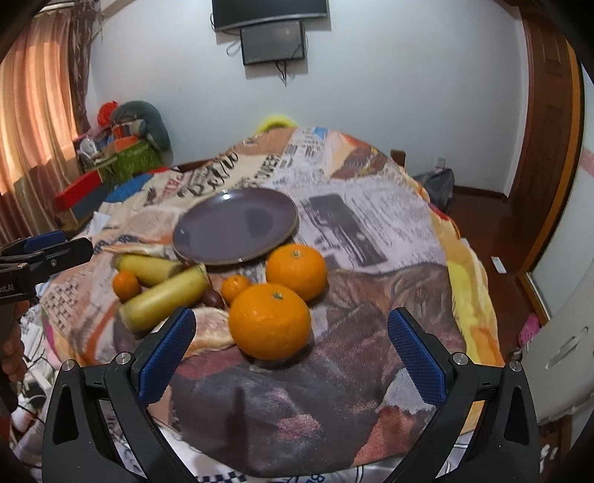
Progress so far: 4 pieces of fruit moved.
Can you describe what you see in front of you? I see a bed with a printed cover in a bedroom, with a round dark plate and several fruits or fruit-like items lying on it, and my gripper's jaws in the foreground.
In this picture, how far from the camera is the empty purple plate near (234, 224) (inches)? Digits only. 13.6
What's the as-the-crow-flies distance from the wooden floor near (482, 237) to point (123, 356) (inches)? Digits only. 69.3
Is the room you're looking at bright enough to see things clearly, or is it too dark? Bright enough to see clearly
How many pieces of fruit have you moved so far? 4 pieces of fruit
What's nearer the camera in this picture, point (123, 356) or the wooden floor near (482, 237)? point (123, 356)
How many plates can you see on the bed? One
